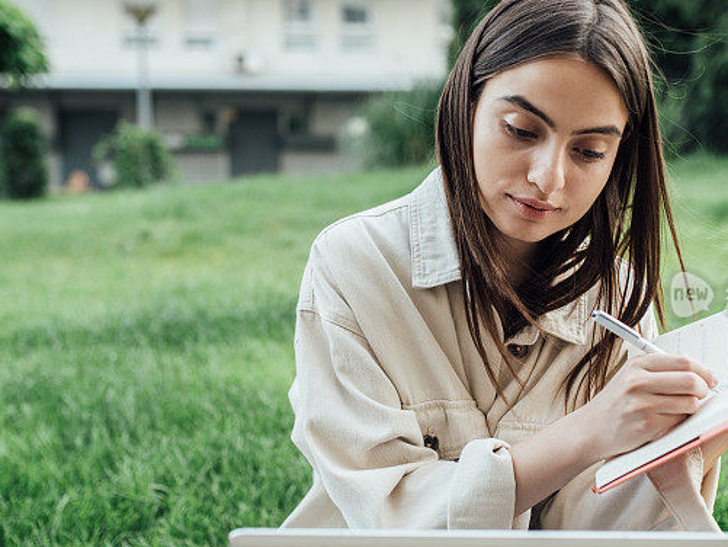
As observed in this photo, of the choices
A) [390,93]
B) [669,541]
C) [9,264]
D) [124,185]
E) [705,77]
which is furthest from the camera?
[124,185]

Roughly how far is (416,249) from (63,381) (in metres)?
1.90

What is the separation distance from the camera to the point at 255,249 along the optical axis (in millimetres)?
5037

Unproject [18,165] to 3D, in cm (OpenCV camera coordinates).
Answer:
(-473, -148, 1296)

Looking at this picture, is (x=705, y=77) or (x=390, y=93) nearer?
(x=705, y=77)

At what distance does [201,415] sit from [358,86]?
14608 mm

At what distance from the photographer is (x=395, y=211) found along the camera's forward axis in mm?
1297

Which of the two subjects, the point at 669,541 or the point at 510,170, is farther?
the point at 510,170

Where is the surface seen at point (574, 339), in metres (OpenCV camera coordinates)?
(0.29, 0.09, 1.27)

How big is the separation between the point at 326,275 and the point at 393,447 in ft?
0.80

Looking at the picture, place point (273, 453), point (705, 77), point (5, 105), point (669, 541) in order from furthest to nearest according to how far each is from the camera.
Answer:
point (5, 105) → point (705, 77) → point (273, 453) → point (669, 541)

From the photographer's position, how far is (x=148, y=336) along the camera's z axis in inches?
133

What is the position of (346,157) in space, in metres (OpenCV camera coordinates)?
(-0.18, -1.22, 9.84)

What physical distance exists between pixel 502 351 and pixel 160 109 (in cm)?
1652

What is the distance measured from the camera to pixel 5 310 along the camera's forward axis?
3.97 meters

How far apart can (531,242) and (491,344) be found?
155 mm

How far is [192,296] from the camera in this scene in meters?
3.99

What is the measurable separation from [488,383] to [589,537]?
0.58 m

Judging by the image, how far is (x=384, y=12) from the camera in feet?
56.4

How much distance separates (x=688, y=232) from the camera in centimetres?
445

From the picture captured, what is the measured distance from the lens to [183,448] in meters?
2.30

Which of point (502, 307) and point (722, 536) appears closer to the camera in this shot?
point (722, 536)

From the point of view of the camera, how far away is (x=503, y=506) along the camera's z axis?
1.01 meters
